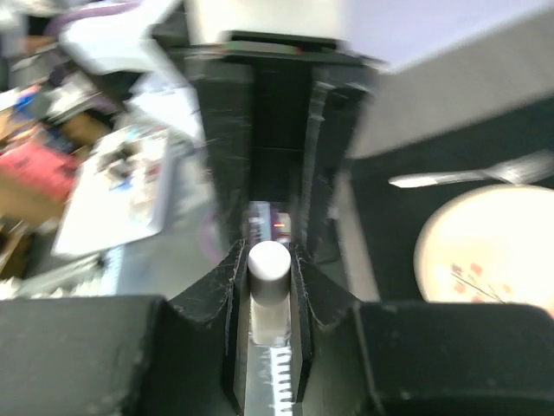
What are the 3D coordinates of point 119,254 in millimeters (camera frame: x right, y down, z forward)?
(-332, 97, 702)

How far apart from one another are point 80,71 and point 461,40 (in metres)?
0.579

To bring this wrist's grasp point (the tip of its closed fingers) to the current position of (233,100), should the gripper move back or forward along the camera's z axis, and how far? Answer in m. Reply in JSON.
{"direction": "back", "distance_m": 0.031}

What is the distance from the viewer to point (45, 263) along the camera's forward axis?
2125 mm

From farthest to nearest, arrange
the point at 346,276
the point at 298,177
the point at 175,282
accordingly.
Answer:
the point at 175,282
the point at 346,276
the point at 298,177

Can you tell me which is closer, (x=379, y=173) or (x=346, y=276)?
(x=346, y=276)

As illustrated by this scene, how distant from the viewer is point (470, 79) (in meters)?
0.521

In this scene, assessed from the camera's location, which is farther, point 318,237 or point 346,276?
point 346,276

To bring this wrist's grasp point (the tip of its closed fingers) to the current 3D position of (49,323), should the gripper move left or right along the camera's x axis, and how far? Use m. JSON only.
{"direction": "left", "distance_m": 0.019}

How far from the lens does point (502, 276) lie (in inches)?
14.75

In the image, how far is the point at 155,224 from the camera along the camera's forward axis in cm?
67.3

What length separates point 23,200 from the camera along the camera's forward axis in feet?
6.686

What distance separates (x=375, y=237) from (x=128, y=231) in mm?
479

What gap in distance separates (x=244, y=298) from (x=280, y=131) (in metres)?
0.089

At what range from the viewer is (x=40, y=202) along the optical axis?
82.34 inches

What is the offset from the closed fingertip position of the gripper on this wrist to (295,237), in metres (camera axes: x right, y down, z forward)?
(0.011, -0.004, 0.017)

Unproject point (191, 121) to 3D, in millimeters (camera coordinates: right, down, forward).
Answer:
(-107, -106, 420)

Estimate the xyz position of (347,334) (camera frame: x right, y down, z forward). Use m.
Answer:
(0.008, 0.015, 0.041)

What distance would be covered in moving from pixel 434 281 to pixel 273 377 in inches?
9.47

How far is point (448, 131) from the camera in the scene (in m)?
0.493

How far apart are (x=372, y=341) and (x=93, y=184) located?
2.885 ft

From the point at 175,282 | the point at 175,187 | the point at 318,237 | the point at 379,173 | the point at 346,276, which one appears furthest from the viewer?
the point at 175,187

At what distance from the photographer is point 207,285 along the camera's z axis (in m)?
0.092

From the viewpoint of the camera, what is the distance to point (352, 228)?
49.1cm

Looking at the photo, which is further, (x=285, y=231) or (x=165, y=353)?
(x=285, y=231)

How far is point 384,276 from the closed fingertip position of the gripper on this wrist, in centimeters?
32.6

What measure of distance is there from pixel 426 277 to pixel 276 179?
30.4 cm
